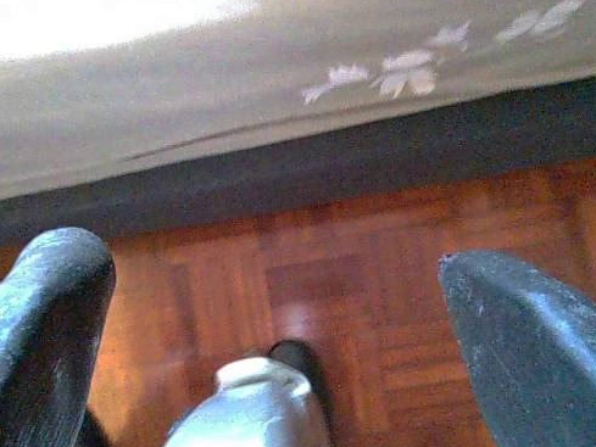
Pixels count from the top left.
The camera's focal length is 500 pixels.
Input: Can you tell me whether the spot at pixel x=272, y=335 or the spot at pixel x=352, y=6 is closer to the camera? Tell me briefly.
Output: The spot at pixel x=352, y=6, it seems.
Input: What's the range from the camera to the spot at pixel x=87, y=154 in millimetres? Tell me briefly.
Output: Around 376 mm.
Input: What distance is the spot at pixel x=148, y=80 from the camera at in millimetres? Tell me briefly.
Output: Roughly 313 mm from the viewpoint.
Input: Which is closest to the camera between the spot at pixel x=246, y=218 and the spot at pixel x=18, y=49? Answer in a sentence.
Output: The spot at pixel x=18, y=49 is in front.
